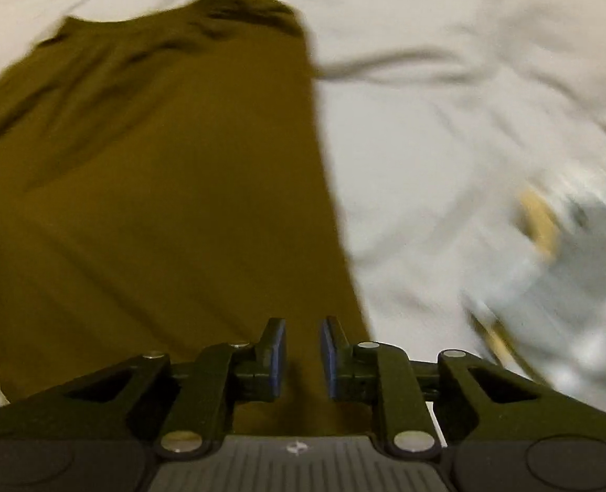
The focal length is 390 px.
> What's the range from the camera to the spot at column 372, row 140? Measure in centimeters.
24.3 cm
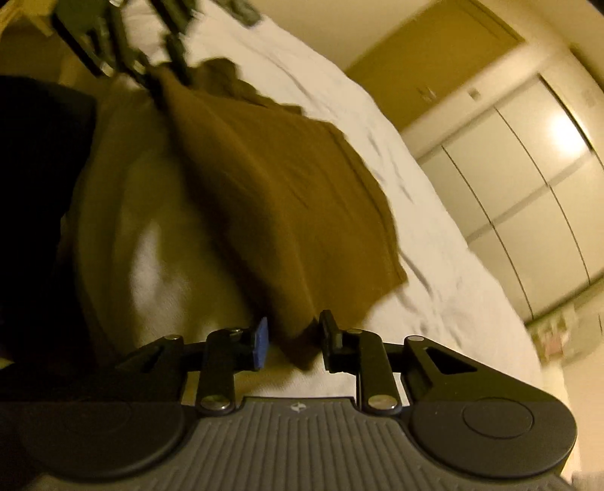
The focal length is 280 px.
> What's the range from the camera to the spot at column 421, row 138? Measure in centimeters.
197.2 cm
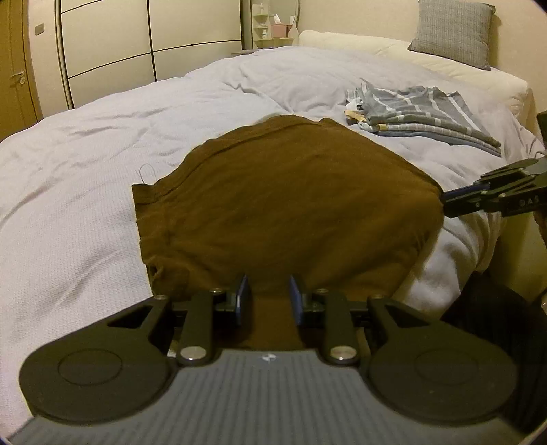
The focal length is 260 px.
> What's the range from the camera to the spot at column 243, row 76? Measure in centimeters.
76.6 cm
